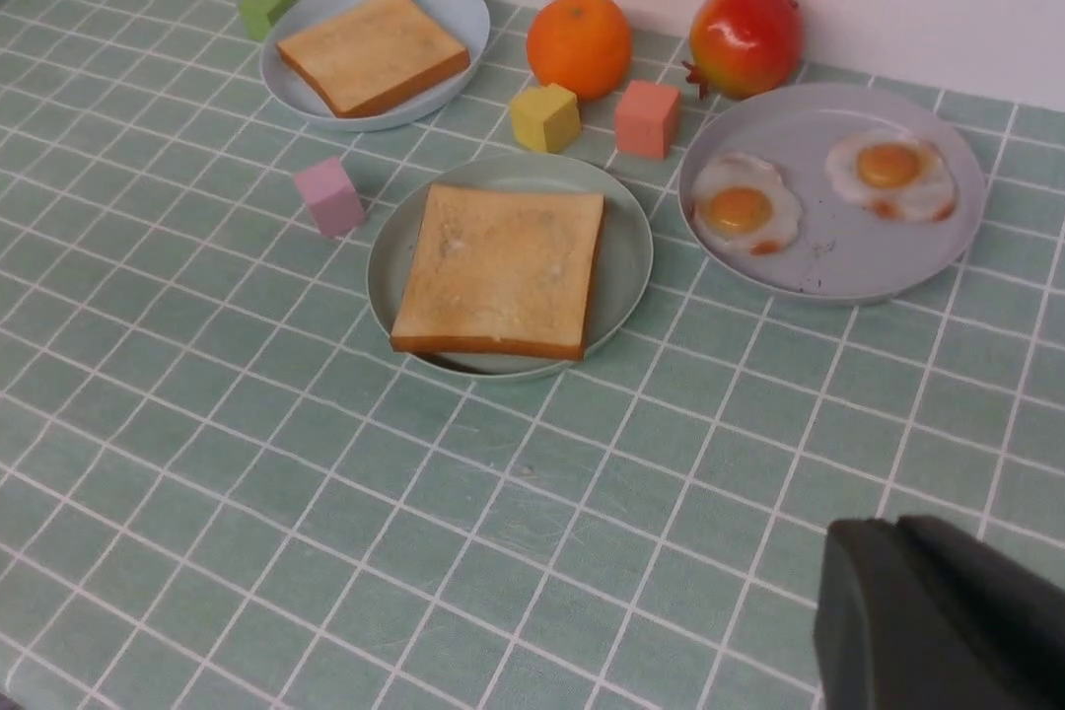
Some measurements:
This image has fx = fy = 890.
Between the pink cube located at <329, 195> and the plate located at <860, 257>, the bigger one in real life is the plate.
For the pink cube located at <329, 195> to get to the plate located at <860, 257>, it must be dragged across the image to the right.
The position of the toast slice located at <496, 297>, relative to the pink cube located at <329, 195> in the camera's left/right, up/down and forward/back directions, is 0.113 m right, 0.073 m down and 0.062 m back.
